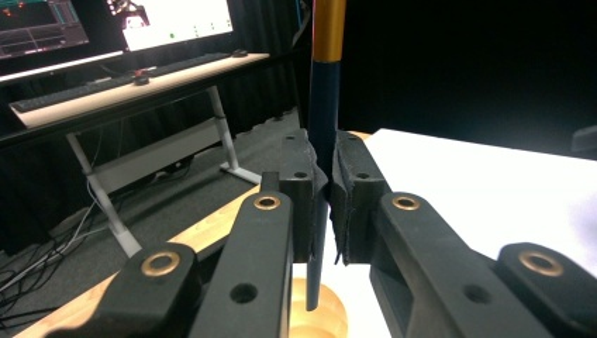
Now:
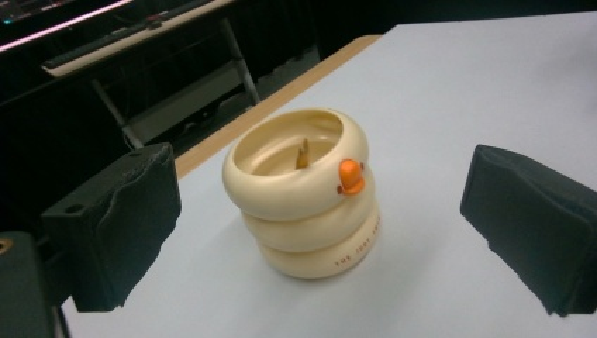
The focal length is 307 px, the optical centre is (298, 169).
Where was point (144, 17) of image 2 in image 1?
[131, 70]
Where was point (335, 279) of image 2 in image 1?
out of view
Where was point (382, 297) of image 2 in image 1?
out of view
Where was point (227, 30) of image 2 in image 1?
[213, 90]
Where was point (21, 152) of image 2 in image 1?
out of view
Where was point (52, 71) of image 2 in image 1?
[23, 115]
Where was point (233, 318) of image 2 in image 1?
out of view
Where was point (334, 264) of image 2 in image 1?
out of view
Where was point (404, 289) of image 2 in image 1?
out of view
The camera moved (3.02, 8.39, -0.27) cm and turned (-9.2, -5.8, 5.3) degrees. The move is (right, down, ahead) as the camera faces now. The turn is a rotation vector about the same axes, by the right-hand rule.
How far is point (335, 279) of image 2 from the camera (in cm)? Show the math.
Match in image 1: out of view, so can't triangulate
Estimated depth ≈ 22.6 cm
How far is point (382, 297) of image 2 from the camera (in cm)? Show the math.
Match in image 1: out of view, so can't triangulate
Estimated depth ≈ 20.5 cm
